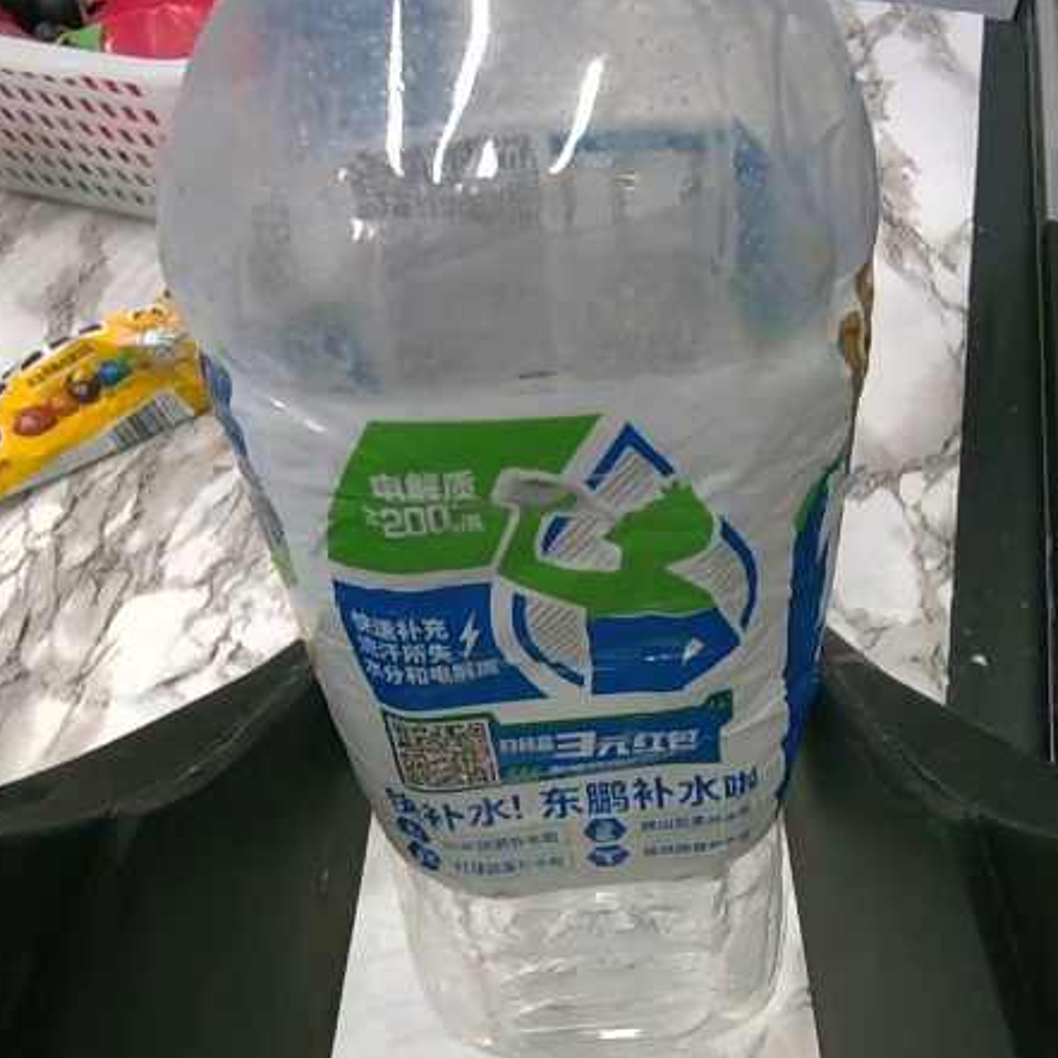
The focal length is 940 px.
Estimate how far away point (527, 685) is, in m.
0.089
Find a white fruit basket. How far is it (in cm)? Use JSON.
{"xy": [49, 120], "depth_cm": 39.9}
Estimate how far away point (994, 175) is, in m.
0.497
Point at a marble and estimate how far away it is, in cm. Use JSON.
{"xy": [27, 630], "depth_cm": 31.4}
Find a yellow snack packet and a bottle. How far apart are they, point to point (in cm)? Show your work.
Yellow snack packet: at (106, 386), depth ~ 35.4 cm
Bottle: at (515, 216), depth ~ 6.8 cm
Gap across the image ~ 19.0 cm
Depth gap = 35.4 - 6.8 = 28.6 cm
Straight-line distance = sqrt(gap across the image**2 + depth gap**2) = sqrt(19.0**2 + 28.6**2) = 34.3 cm
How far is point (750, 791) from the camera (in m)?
0.104
